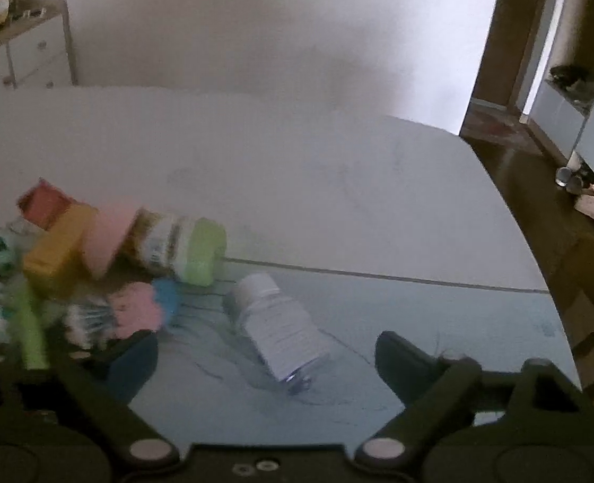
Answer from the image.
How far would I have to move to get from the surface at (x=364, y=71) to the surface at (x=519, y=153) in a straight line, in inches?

64.1 in

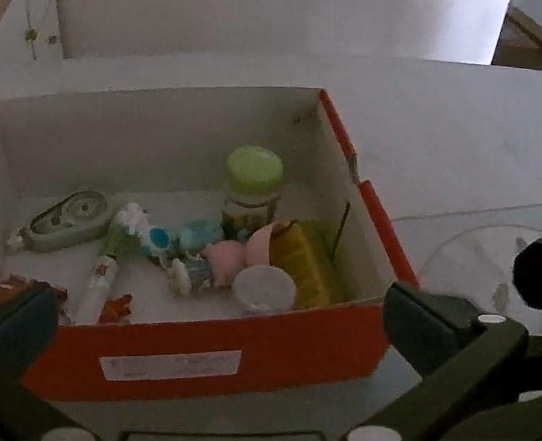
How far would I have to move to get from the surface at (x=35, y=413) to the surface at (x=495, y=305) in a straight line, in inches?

16.5 in

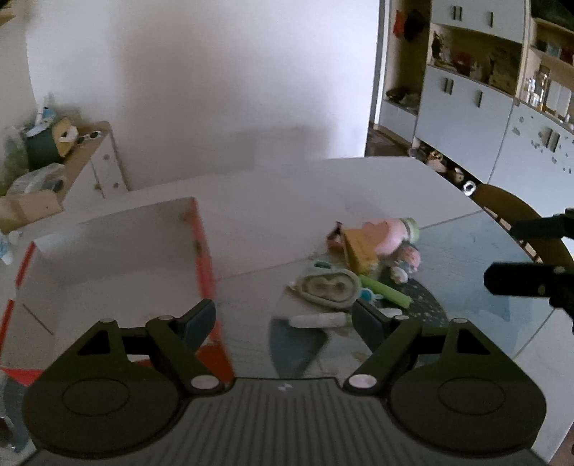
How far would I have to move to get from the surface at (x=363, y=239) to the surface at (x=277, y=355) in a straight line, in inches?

8.2 in

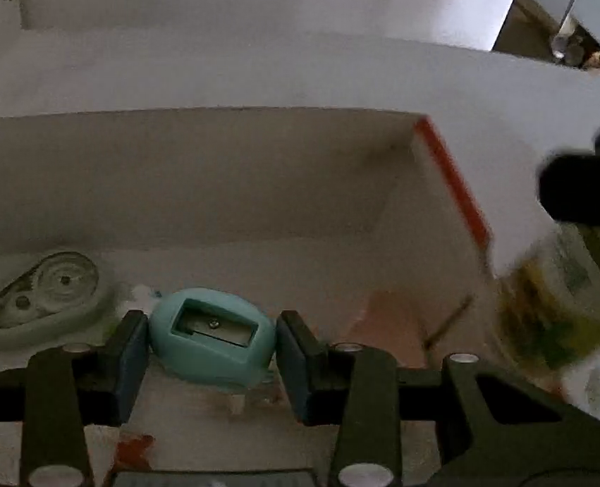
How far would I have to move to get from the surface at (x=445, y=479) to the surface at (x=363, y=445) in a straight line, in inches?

0.6 in

